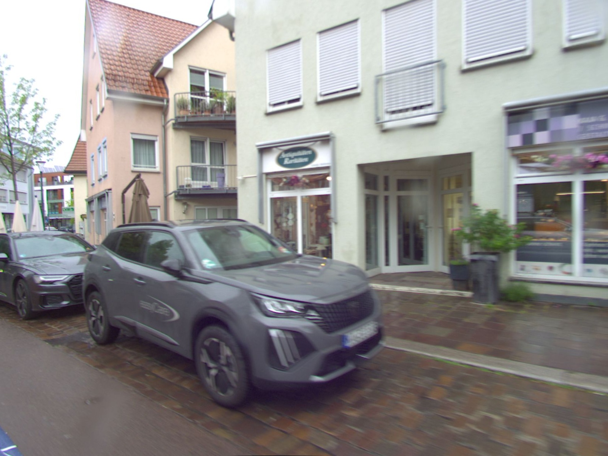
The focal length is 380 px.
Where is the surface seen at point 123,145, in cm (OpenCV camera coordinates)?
(-695, -308, 1411)

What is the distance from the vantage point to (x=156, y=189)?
1485cm

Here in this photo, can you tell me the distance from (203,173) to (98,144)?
17.7 ft

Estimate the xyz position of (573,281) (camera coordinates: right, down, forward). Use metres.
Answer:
(3.99, 0.77, 5.94)

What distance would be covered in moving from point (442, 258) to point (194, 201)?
9.96m

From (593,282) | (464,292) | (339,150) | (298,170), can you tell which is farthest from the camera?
(298,170)

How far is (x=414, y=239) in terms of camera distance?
8.81 meters

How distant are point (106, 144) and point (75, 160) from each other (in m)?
18.2

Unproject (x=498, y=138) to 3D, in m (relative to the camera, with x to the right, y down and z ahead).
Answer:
(3.10, -1.39, 6.31)

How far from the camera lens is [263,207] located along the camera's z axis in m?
8.71

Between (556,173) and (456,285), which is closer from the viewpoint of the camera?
(556,173)

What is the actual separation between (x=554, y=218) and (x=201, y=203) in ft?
38.7

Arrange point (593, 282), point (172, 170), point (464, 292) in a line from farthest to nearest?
1. point (172, 170)
2. point (464, 292)
3. point (593, 282)

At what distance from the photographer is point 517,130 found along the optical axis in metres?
6.15

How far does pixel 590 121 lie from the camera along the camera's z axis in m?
5.71

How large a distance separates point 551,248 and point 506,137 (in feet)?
5.95

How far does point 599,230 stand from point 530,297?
19.0 feet

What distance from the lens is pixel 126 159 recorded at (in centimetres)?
1417

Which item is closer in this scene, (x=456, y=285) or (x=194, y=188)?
(x=456, y=285)

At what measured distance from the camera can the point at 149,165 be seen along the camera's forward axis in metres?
15.0

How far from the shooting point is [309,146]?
314 inches

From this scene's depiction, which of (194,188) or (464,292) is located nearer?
(464,292)

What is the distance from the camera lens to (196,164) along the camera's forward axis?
50.3 feet
